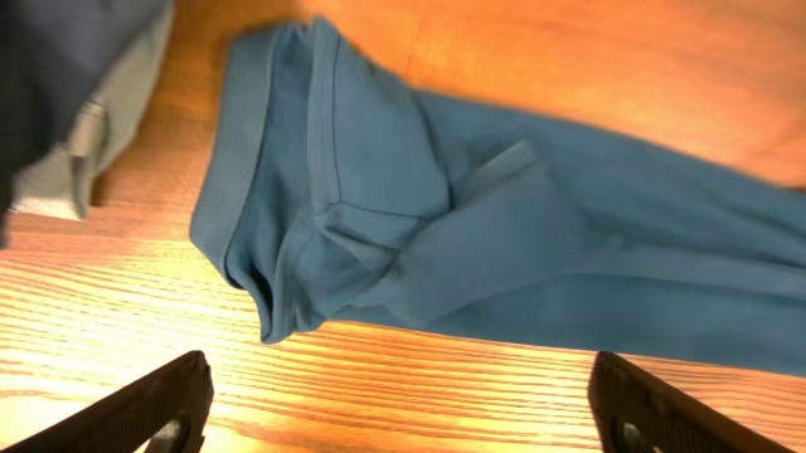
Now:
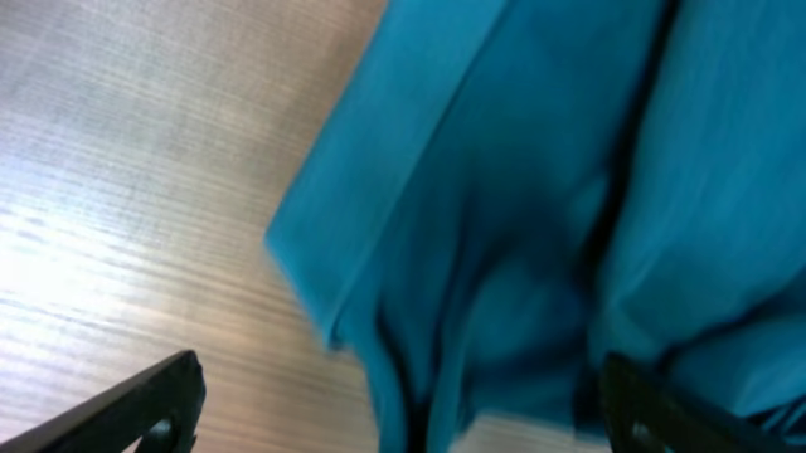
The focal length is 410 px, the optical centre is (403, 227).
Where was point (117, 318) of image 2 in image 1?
[243, 320]
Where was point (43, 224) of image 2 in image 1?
[209, 284]
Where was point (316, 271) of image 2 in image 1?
[322, 280]
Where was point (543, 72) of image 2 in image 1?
[398, 165]
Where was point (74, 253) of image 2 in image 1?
[222, 294]
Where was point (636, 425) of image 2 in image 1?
on the gripper
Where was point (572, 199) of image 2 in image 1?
[436, 217]
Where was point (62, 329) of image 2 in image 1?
[222, 328]
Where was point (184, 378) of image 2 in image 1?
on the gripper
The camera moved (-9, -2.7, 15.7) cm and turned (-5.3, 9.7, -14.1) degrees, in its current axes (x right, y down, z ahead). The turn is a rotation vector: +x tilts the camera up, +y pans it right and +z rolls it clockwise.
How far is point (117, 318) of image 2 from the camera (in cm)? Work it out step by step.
In image 1: (243, 320)
Lens distortion: small
Without the rotation = (243, 320) rotated by (5.3, -9.7, 14.1) degrees = (145, 234)
Disparity in y = 234 - 318 = -84 px
Pixels from centre = 234 - 227 = 7 px
Depth = (focal length * move down - pixels from centre * move ahead) / disparity = (410 * (-2.7) - 7 * 15.7) / (-84) = (-1107 - 109.9) / (-84) = -1216.9 / (-84) = 14.5 cm
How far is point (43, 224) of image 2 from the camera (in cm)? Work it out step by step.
In image 1: (209, 284)
Lens distortion: small
Without the rotation = (209, 284) rotated by (5.3, -9.7, 14.1) degrees = (113, 187)
Disparity in x = 113 - 43 = 70 px
Pixels from centre = 113 - 403 = -290 px
Depth = (focal length * move right - pixels from centre * move ahead) / disparity = (410 * (-9) - (-290) * 15.7) / 70 = (-3690 - (-4553)) / 70 = 863 / 70 = 12.3 cm
